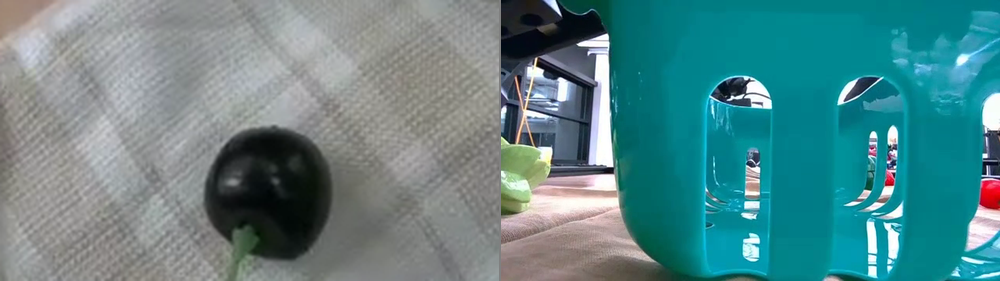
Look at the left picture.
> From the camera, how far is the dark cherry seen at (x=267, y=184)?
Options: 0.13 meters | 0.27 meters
0.13 meters
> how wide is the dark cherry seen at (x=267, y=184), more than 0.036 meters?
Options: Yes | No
No
